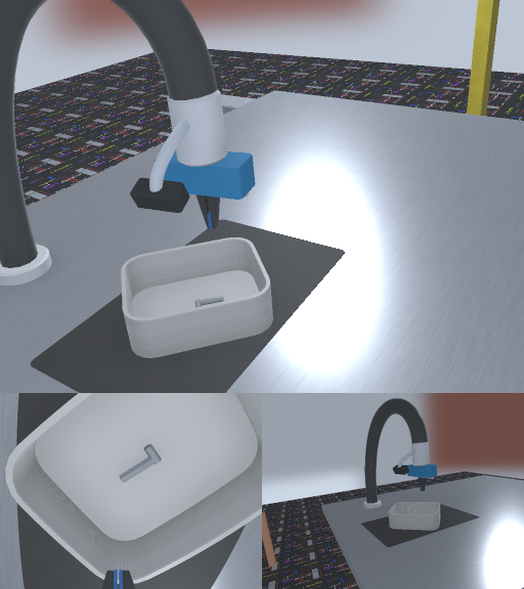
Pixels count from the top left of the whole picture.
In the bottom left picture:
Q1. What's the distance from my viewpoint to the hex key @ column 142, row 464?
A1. 212 millimetres.

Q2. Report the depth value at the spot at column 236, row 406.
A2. 197 millimetres.

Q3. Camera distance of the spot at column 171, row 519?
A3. 249 millimetres.

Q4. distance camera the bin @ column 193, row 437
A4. 209 millimetres.

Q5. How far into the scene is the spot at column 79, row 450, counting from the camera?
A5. 210 millimetres.

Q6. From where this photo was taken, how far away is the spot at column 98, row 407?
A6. 193 millimetres.

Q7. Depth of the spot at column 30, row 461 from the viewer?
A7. 196 millimetres.

